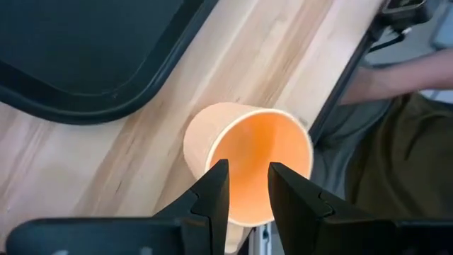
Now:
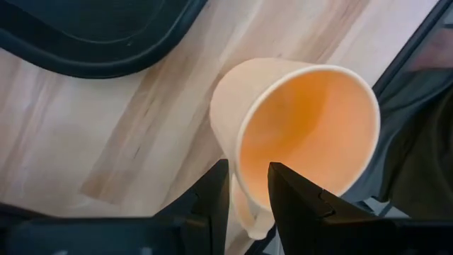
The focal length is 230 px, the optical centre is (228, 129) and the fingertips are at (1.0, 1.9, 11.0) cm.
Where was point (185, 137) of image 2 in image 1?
[163, 170]
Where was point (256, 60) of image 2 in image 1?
[219, 104]
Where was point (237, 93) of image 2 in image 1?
[205, 131]
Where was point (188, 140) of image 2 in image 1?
[165, 173]
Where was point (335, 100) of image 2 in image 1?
[282, 136]
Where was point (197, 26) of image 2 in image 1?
[170, 79]
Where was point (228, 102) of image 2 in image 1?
[198, 138]
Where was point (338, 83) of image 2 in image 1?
[281, 124]
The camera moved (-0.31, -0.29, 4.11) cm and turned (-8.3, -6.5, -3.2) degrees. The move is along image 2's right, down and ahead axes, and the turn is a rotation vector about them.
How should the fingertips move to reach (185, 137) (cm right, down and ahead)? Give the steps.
Match in image 1: (163, 170)
Lens distortion: small
With the camera's turn undone = (163, 170) rotated by (8.3, 6.5, 3.2) degrees = (190, 133)
Parallax in x = 190 - 185 = 5 px, too small to triangulate
Depth ≈ 22.1 cm
Right of the camera = (x - centre x) * depth / focal length = (185 - 228) * 22.1 / 230 = -4.1 cm
Down from the camera = (y - centre y) * depth / focal length = (137 - 129) * 22.1 / 230 = 0.8 cm
From the fingertips = (right, down, depth) - fingertips = (-4.1, 0.8, 22.1) - (1.0, 1.9, 11.0) = (-5.1, -1.1, 11.1) cm
Would the fingertips close on that exact spot? no
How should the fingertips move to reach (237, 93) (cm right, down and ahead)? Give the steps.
Match in image 1: (205, 131)
Lens distortion: small
With the camera's turn undone = (205, 131) rotated by (8.3, 6.5, 3.2) degrees = (232, 97)
Parallax in x = 232 - 237 = -5 px, too small to triangulate
Depth ≈ 14.1 cm
Right of the camera = (x - centre x) * depth / focal length = (237 - 228) * 14.1 / 230 = 0.6 cm
Down from the camera = (y - centre y) * depth / focal length = (93 - 129) * 14.1 / 230 = -2.2 cm
From the fingertips = (right, down, depth) - fingertips = (0.6, -2.2, 14.1) - (1.0, 1.9, 11.0) = (-0.4, -4.1, 3.1) cm
Would the fingertips close on that exact spot? no
